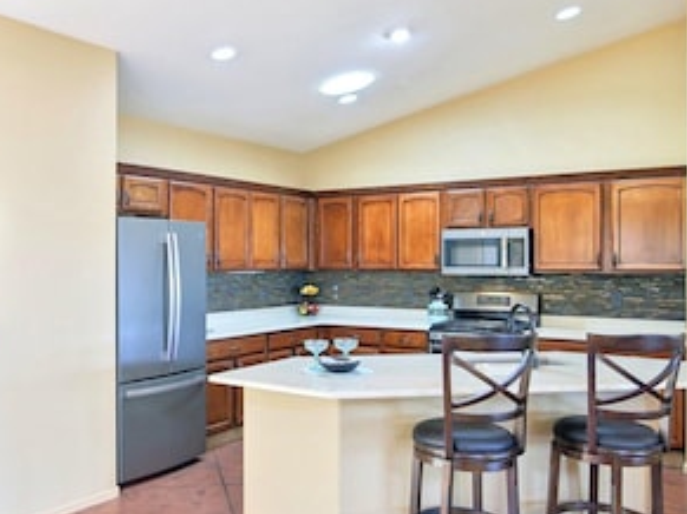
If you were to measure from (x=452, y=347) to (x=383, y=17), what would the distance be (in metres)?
2.53

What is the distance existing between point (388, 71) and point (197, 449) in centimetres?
330

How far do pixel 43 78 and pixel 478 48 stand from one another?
3.31m

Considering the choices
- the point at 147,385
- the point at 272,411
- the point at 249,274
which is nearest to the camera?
the point at 272,411

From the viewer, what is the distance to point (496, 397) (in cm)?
358

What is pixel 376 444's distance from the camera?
12.1 feet

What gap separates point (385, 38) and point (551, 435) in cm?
284

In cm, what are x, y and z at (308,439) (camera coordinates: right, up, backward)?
(-20, -94, -371)

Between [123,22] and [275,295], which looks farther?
[275,295]

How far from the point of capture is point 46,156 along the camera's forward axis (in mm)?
4003

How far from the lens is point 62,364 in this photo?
161 inches

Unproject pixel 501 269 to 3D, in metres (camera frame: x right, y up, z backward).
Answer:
(1.34, -0.12, -6.58)

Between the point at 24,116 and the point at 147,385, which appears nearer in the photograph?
the point at 24,116

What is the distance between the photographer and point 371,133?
7440 mm

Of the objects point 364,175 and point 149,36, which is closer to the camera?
point 149,36

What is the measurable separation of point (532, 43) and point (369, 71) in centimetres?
130

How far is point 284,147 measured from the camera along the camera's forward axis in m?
7.45

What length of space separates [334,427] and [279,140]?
4148 millimetres

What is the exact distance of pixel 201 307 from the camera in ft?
17.3

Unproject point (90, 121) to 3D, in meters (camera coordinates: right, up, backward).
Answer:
(-1.56, 0.84, -4.28)

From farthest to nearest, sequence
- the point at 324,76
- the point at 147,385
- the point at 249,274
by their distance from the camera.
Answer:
the point at 249,274 > the point at 324,76 > the point at 147,385

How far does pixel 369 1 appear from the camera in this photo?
4.50 meters

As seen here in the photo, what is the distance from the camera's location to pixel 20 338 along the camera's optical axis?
383cm
